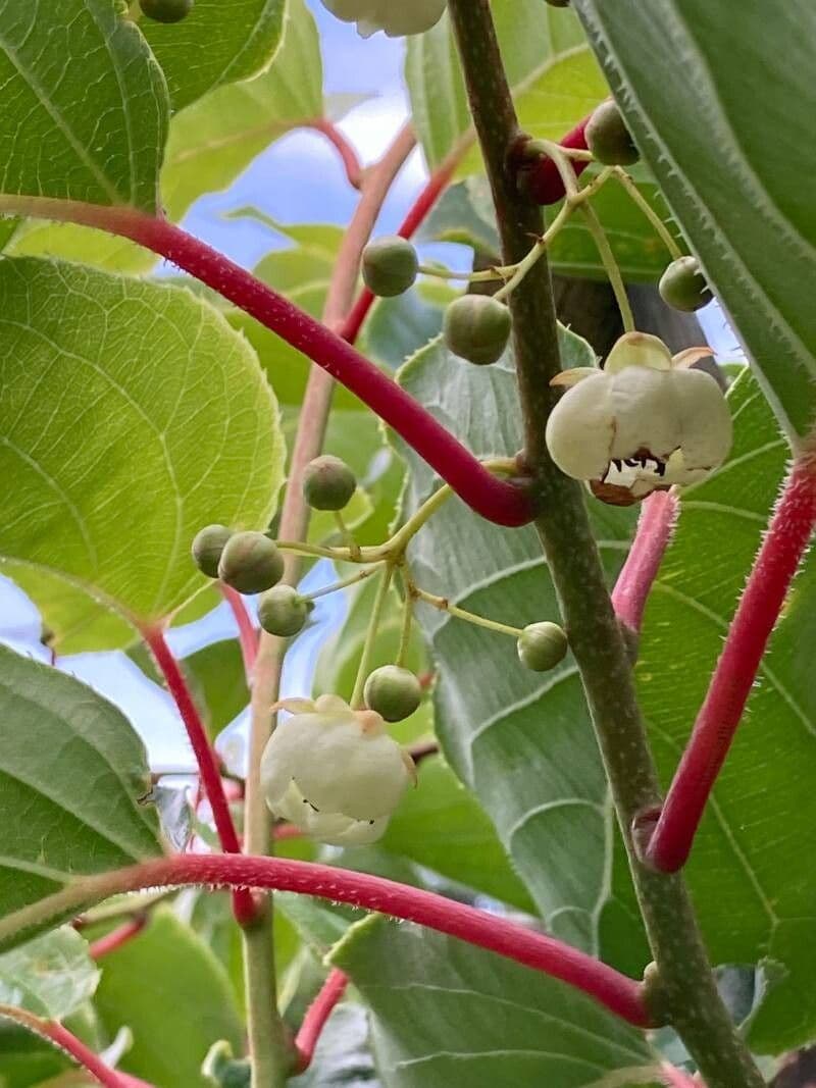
Query: Need the closer of the round green bud at (476, 328) and the green leaf at (488, 667) to the camera.
Result: round green bud
Query: Quick one: the hairy red stem at (394, 907) or the spot at (469, 670), which is farther out from the camera?
Result: spot at (469, 670)
Query: Tell me the distance between the spot at (173, 52) and the hairy red stem at (394, 907). Use mm. Leave out the unit.
Result: 80
Query: what is distance of the vine stem at (202, 758) to the camera
Use mm. Leave out the unit.
Result: 183
Query: Estimate the distance that separates the green leaf at (488, 667) and the round green bud at (476, 328). Use mm. Leave out the unit.
Result: 70
Query: Can you tell if the spot at (759, 868) is closer to the camera than the spot at (57, 5)? Answer yes or no.
Result: no
Query: the depth at the spot at (173, 52) in mm? Leave out the unit.
Result: 171
